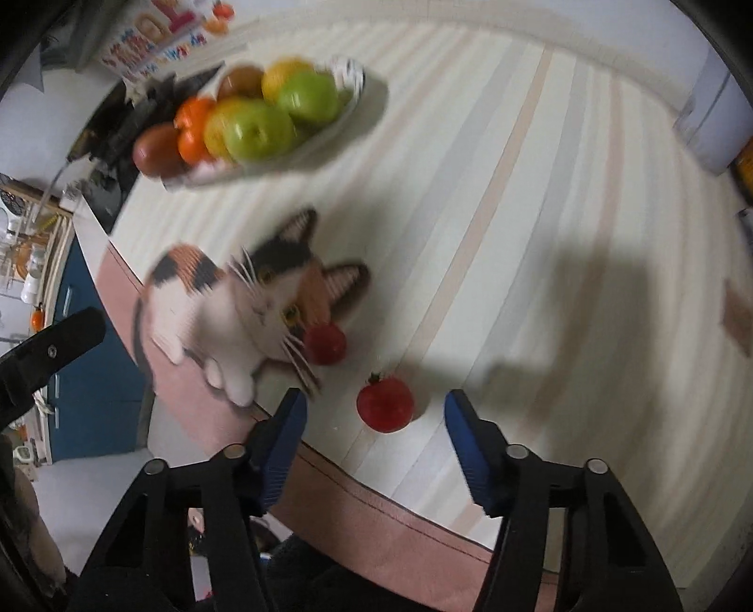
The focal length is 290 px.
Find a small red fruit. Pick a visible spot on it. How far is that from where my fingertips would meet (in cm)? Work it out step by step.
Where the fingertips would meet: pixel (376, 400), depth ≈ 12.9 cm
Small red fruit: pixel (385, 404), depth ≈ 15.5 cm
Forward = object depth - fingertip depth = 15.5 - 12.9 = 2.6 cm
Right of the fingertips ≈ 0.5 cm
Down from the fingertips ≈ 1.0 cm
Straight-line distance = sqrt(forward^2 + right^2 + down^2) = sqrt(2.6^2 + 0.5^2 + 1.0^2) = 2.8 cm
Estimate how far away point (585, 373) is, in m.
0.146
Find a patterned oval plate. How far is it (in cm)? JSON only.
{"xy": [348, 73], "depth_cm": 20.6}
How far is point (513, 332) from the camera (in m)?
0.164
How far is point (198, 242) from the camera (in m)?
0.252
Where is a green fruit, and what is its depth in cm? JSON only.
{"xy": [260, 130], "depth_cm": 16.5}
